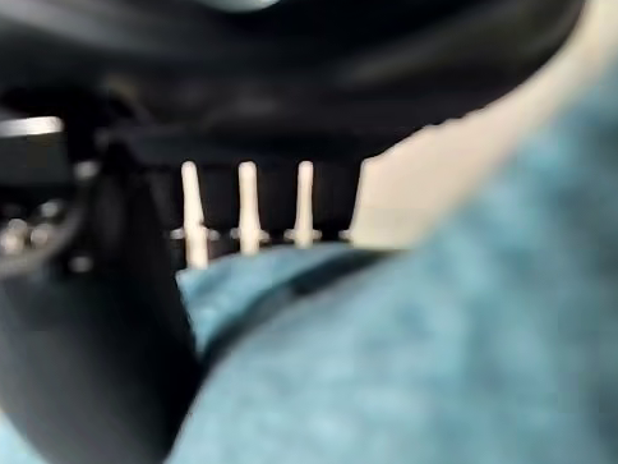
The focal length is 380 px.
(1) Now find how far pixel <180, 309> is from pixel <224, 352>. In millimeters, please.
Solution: That's roughly 15 millimeters.
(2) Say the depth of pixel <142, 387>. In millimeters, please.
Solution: 83 millimeters.
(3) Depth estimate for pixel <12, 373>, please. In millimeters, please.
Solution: Depth: 70 millimeters.
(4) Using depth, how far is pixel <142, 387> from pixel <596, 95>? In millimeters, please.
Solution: 100 millimeters
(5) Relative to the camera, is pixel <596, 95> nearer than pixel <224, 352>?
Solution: yes
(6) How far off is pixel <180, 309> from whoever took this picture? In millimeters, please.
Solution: Roughly 92 millimeters from the viewpoint.
